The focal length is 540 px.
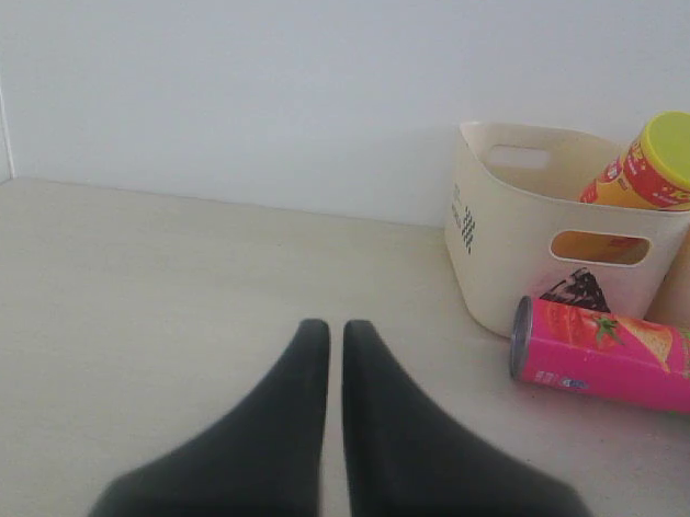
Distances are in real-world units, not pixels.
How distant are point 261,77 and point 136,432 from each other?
380 mm

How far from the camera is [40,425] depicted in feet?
1.111

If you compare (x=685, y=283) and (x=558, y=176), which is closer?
(x=685, y=283)

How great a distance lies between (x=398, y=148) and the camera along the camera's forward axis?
0.603 metres

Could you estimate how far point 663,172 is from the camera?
14.04 inches

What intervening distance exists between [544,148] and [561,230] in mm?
257

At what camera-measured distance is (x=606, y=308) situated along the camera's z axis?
39.9 cm

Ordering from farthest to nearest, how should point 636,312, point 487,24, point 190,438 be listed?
point 487,24
point 636,312
point 190,438

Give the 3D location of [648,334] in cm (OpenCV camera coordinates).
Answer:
(19.2, 4.8, 34.8)

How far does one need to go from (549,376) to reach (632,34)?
37.0cm

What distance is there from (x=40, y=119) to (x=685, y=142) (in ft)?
2.075

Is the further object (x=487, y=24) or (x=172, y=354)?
(x=487, y=24)

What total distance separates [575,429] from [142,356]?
1.015 ft

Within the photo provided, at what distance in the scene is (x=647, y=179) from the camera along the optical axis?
1.206ft

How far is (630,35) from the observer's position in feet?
1.721

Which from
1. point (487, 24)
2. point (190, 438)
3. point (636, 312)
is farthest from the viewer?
point (487, 24)

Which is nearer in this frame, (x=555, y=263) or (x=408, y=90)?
(x=555, y=263)

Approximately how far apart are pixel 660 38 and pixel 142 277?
1.793 ft

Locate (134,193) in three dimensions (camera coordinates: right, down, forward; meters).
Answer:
(-0.253, -0.079, 0.648)

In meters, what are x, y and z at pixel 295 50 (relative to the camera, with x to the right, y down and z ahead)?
(-0.051, -0.216, 0.554)

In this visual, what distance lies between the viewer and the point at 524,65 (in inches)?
21.51

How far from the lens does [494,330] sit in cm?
45.0

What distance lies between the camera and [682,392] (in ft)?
1.098
